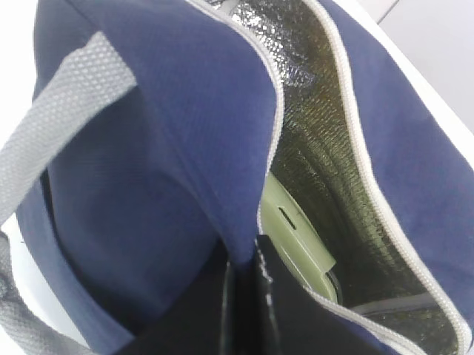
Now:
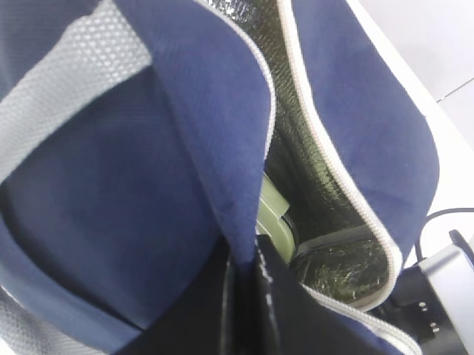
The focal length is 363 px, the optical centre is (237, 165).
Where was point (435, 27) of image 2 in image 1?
out of view
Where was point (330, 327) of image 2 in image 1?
on the gripper
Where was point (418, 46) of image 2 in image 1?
[464, 96]
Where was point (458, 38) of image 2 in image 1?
out of view
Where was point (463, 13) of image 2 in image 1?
out of view
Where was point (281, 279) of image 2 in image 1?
on the gripper
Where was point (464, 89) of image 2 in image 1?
out of view
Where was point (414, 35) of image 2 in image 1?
[459, 84]
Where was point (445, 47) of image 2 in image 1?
out of view
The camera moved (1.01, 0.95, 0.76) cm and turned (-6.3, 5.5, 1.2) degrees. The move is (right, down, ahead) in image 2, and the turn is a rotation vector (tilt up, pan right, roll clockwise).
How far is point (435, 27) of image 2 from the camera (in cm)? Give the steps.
In image 1: out of view, so can't triangulate
Depth by eye ≈ 62.6 cm
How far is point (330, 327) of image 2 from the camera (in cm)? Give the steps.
In image 1: it moves with the camera, so can't triangulate
Depth by eye ≈ 7.3 cm
